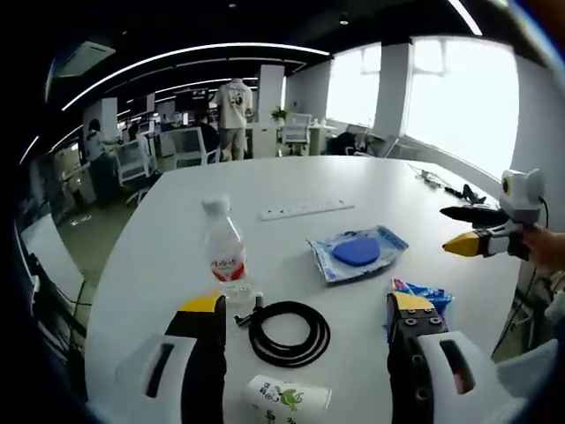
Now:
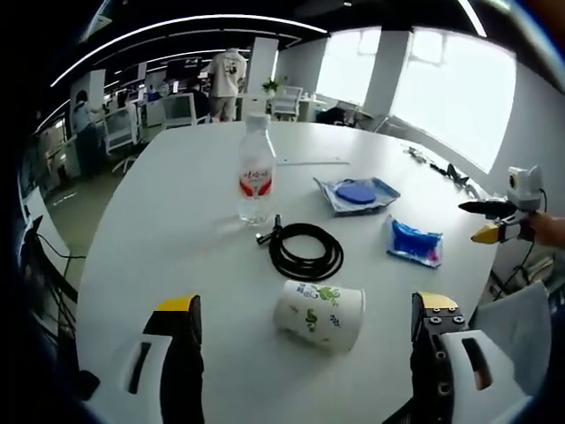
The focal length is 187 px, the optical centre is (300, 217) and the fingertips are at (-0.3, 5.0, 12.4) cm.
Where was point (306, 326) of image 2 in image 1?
[266, 420]
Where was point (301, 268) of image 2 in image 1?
[279, 354]
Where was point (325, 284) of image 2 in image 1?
[296, 380]
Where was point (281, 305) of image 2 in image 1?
[244, 400]
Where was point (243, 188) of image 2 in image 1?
[215, 274]
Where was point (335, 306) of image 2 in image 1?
[294, 411]
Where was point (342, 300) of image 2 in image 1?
[303, 404]
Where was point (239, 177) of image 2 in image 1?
[210, 264]
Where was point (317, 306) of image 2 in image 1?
[276, 409]
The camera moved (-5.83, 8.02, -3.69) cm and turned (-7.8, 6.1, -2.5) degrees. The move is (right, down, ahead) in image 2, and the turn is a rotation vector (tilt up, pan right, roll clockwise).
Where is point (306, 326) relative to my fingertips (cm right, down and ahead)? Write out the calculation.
Same point in image 1: (266, 420)
Lens distortion: too large to triangulate
Depth ≈ 15.4 cm
Right of the camera ≈ 0.5 cm
Down from the camera ≈ 10.1 cm
Offset = (right, down, depth) - fingertips = (0.5, 10.1, 15.4) - (-0.3, 5.0, 12.4) = (0.8, 5.1, 3.0) cm
Between the fingers? no
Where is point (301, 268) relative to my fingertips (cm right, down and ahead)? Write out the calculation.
Same point in image 1: (279, 354)
Lens distortion: too large to triangulate
Depth ≈ 25.1 cm
Right of the camera ≈ 0.1 cm
Down from the camera ≈ 7.0 cm
Offset = (right, down, depth) - fingertips = (0.1, 7.0, 25.1) - (-0.3, 5.0, 12.4) = (0.4, 2.0, 12.7) cm
Between the fingers? no
